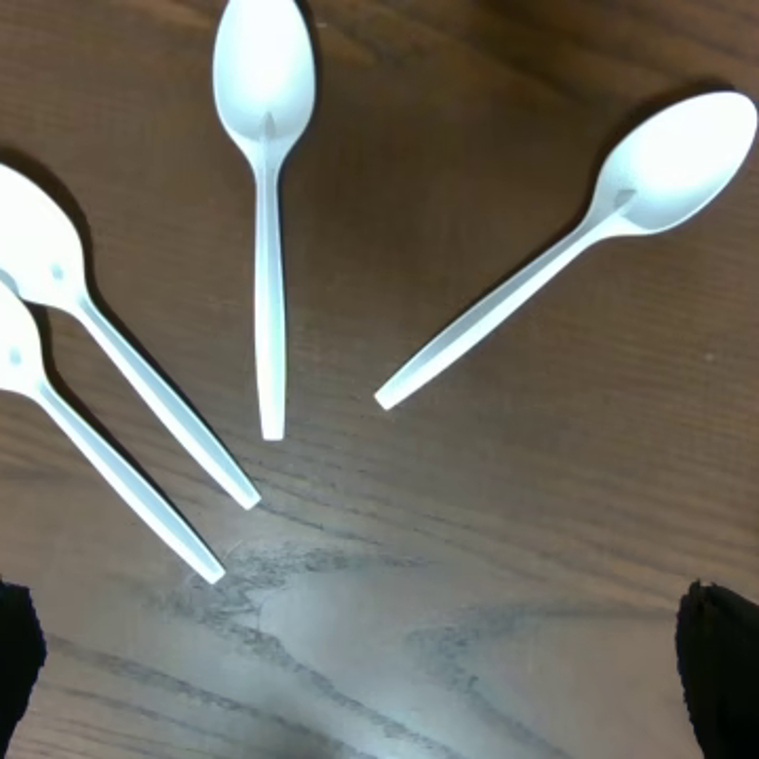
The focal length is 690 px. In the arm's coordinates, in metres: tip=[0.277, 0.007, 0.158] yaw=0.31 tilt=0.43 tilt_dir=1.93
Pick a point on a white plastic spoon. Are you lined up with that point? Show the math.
White plastic spoon: pixel (262, 51)
Spot straight below the gripper: (357, 455)
Gap right in the image: about -0.036 m
Gap up in the image: about 0.148 m
Image right, in the arm's axes = (cos(yaw), sin(yaw)) = (cos(0.31), sin(0.31)) = (0.952, 0.305)
Image up, in the arm's axes = (-sin(yaw), cos(yaw)) = (-0.305, 0.952)
Move = gap right * image right + gap up * image up = -0.036 * (0.952, 0.305) + 0.148 * (-0.305, 0.952) = (-0.079, 0.130) m
Target = tip + move = (0.277, 0.007) + (-0.079, 0.130) = (0.198, 0.137) m
Distance to move = sqrt((-0.079)^2 + 0.130^2) = 0.152 m
Lined up (within 0.02 m)? 0.152 >= 0.02, so no
